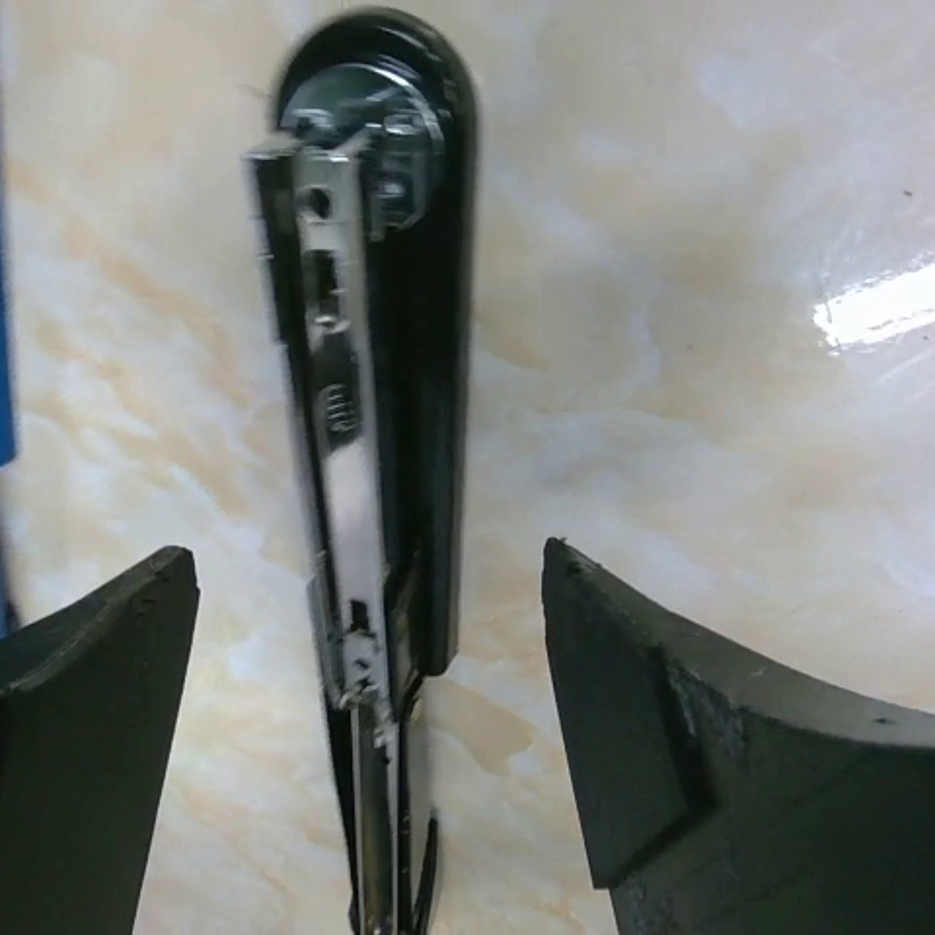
The left-right offset of the stapler at (361, 174) with respect to the end effector is 1 millimetre left.
Seen from the camera, the stapler at (361, 174) lies at a depth of 116 millimetres.
